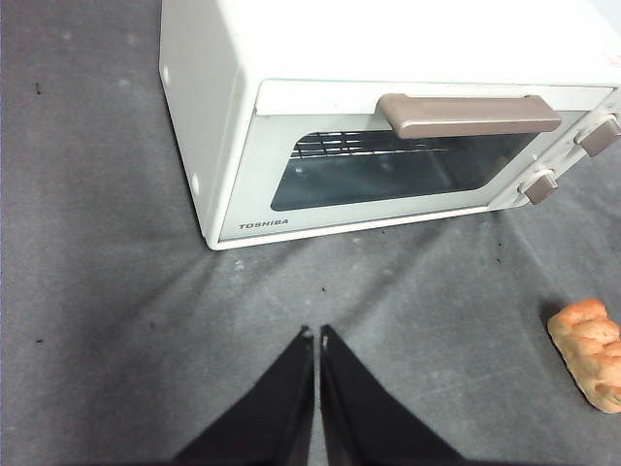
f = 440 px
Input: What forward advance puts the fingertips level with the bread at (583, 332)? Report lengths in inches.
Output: 9.9
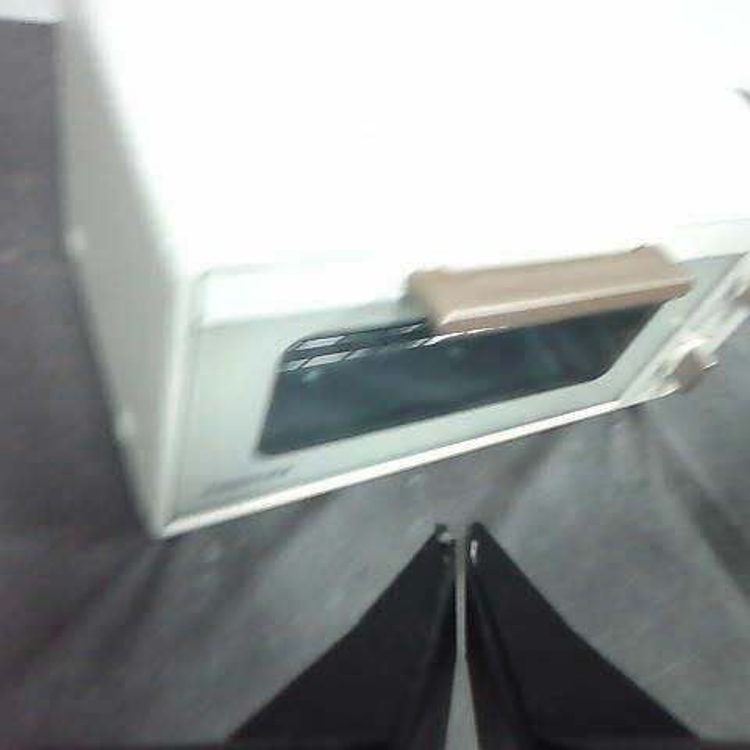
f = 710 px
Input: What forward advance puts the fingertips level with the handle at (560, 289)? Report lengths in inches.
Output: 6.2
